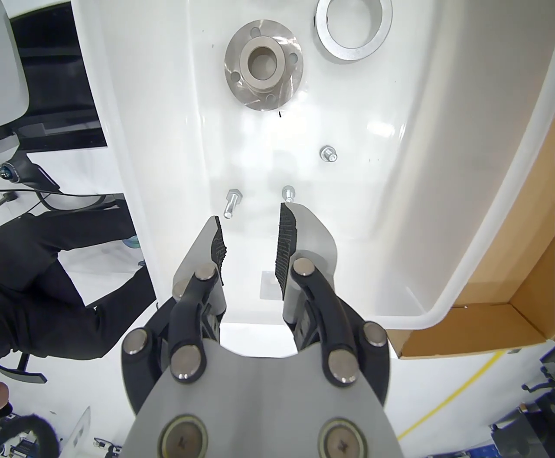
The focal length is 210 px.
> Calculate the distance from the bolt at pixel <230, 202> to the white tray at pixel <455, 282>. Report lengths in centimetres.
18cm
> From where this photo was taken, how far away is the point at <356, 182> (centimetres)?
19cm
> Is the bolt at pixel <230, 202> less than 11cm out from the lens? (yes/no)
No
> Let me know the depth of the white tray at pixel <455, 282>. Report lengths in centimetres.
12cm
> closer to camera: the point at <328, 155> or the point at <190, 201>?
The point at <328, 155>
> Quick one: the point at <425, 265> nearer the lens than the point at <458, 224>? (yes/no)
No
> Length of the straight line joining the point at <190, 201> and the point at <321, 312> (centimetres)?
17cm
> How far off is the point at <200, 295> from whoever took this picture (centimetres)?
8cm
